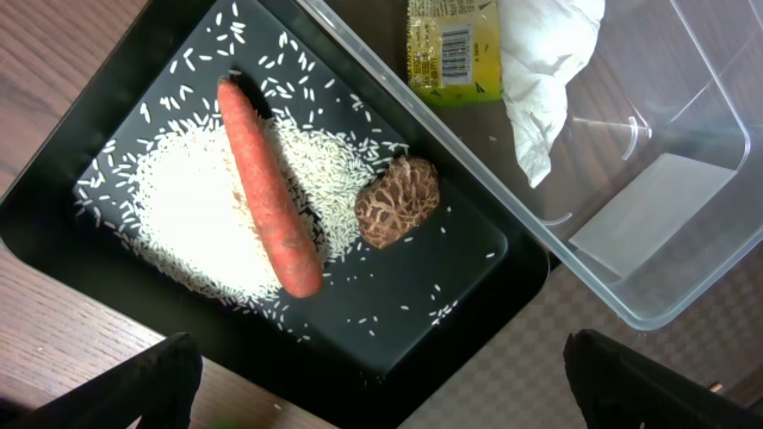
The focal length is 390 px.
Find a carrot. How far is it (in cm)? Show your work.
Pixel: (268, 204)
Endpoints: (219, 83), (310, 294)
Span in the image = sqrt((310 - 219)**2 + (294 - 83)**2) = 230 px
Real span ~ 13.2 cm
Distance = focal length * real span / span in the image = 390 * 13.2 / 230 = 22.4 cm
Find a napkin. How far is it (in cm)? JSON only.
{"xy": [543, 60], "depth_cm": 22.5}
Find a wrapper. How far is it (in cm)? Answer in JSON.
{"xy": [451, 48], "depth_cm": 20.9}
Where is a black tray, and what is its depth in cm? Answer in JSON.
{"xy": [478, 274], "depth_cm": 29.6}
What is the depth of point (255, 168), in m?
0.215
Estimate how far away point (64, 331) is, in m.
0.255
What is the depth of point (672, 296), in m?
0.213
